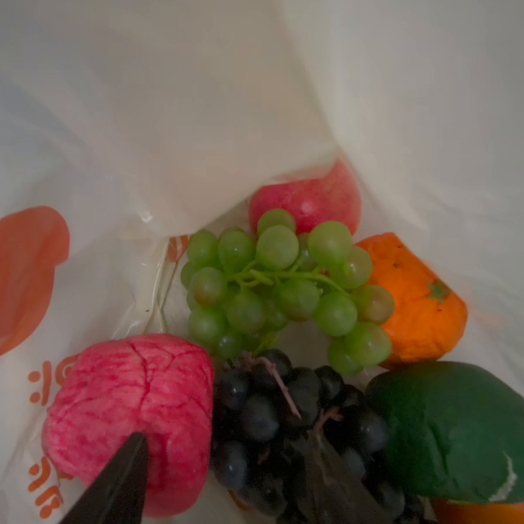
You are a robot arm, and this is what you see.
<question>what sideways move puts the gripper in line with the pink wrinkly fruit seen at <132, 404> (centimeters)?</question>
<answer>3.1 centimeters left</answer>
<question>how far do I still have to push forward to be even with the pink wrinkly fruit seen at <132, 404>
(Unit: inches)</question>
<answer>0.3 inches</answer>
